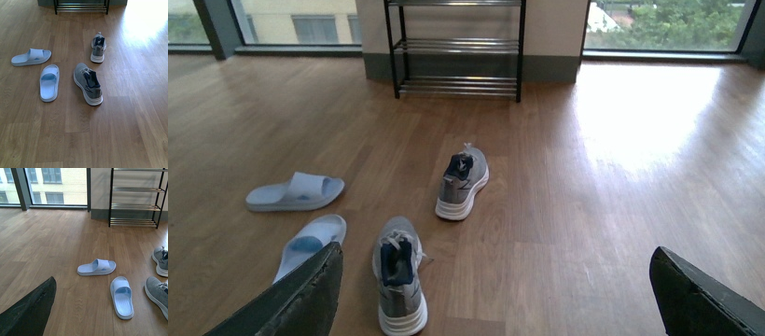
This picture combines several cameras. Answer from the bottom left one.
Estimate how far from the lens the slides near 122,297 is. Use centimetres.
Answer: about 66.9 centimeters
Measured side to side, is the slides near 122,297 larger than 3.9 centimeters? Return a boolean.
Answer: true
